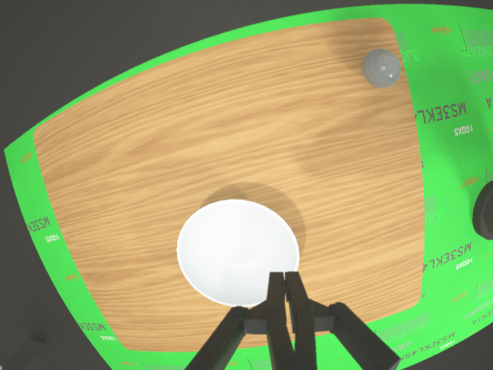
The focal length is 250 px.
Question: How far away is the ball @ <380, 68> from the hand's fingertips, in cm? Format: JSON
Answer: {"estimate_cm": 21}

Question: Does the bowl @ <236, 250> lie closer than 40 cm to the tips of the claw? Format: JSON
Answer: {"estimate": true}

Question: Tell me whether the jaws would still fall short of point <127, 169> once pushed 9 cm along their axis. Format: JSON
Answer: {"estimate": true}

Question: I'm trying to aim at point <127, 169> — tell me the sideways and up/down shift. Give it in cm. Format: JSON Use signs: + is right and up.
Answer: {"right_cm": -17, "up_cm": 3}

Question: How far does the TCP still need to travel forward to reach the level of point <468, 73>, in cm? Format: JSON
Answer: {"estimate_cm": 15}

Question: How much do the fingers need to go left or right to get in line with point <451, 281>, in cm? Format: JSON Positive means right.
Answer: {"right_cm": 29}

